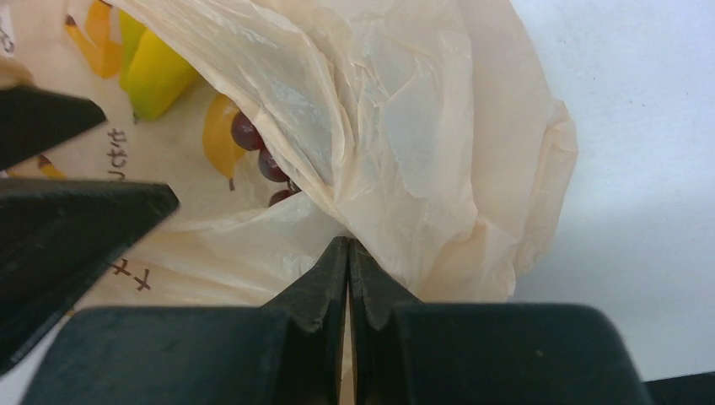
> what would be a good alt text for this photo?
black gripper fingers over a pale plastic bag with dark round fruit and a yellow-green item peeking out.
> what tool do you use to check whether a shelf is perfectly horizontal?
a spirit level
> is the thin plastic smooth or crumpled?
crumpled
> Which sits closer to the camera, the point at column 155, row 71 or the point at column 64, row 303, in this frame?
the point at column 64, row 303
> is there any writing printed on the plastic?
yes, there is
